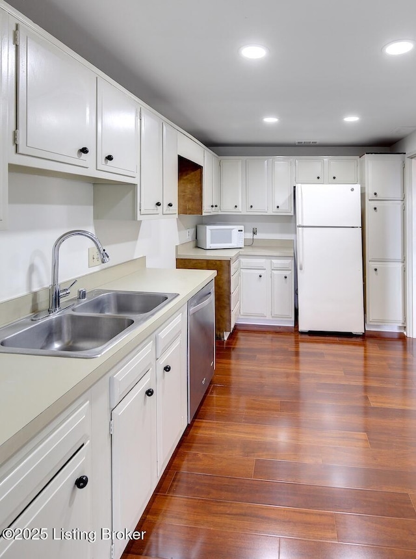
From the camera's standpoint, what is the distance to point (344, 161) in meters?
5.28

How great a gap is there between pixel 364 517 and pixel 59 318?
1645 mm

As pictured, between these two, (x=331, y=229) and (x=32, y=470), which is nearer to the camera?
(x=32, y=470)

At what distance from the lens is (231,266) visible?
456 centimetres

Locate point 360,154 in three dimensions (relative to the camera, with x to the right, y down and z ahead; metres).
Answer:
(1.99, -1.64, 5.59)

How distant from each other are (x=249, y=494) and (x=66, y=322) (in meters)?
1.21

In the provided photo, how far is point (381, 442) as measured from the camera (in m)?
2.58

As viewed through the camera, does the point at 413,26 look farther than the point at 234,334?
No

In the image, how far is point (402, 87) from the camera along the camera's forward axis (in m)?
3.06

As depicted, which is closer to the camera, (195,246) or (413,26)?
(413,26)

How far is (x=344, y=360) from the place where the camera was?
4.07 m

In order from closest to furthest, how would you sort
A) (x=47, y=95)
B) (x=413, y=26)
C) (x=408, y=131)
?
(x=47, y=95)
(x=413, y=26)
(x=408, y=131)

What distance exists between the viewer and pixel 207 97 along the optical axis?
10.8ft

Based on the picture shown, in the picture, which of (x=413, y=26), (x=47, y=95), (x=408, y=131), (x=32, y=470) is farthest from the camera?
(x=408, y=131)

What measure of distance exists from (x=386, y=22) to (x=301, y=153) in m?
3.73

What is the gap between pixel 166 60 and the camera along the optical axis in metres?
2.52

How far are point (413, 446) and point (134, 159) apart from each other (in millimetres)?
2352

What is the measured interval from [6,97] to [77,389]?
3.07 ft

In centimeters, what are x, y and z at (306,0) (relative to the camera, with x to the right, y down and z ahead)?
(42, -119, 182)

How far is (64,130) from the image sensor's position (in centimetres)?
169

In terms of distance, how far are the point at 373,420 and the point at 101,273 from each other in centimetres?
204

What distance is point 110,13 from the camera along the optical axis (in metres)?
1.94

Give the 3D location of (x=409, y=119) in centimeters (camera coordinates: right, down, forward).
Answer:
(191, -151, 404)
